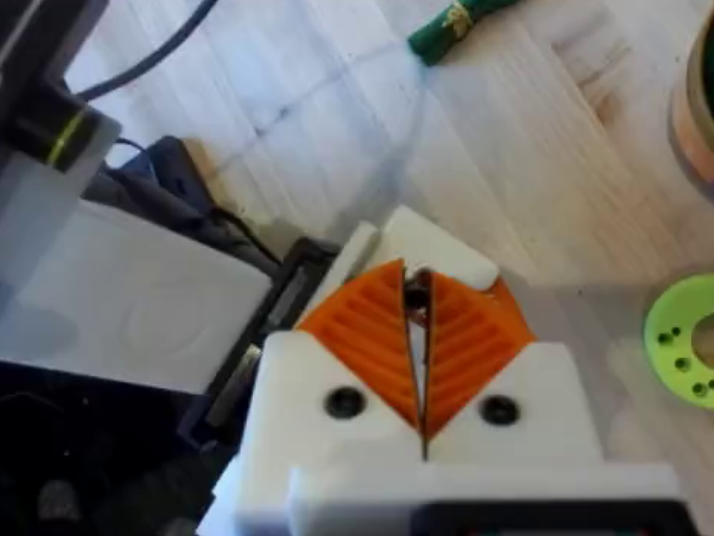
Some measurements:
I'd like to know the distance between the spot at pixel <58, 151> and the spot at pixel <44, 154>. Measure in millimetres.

About 3 millimetres.

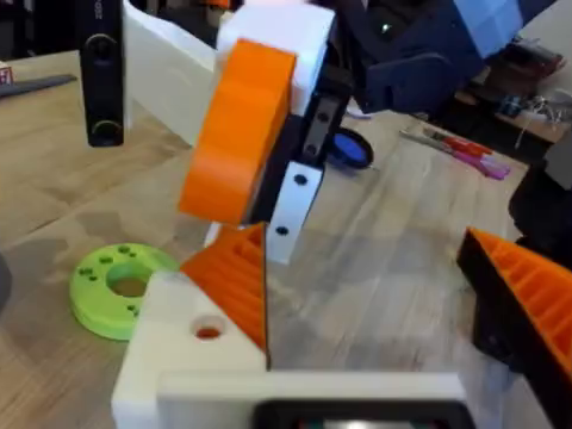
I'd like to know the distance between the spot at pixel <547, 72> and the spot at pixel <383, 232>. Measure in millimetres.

About 1753 millimetres.

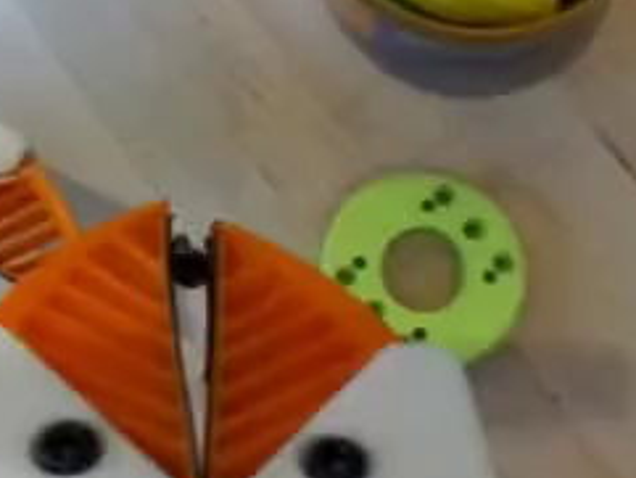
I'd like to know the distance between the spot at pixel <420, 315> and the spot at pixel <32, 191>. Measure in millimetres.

About 206 millimetres.

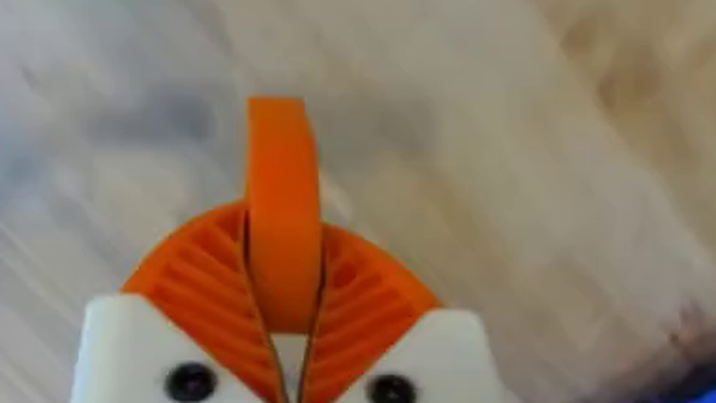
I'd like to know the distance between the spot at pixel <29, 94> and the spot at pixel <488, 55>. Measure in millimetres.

About 227 millimetres.

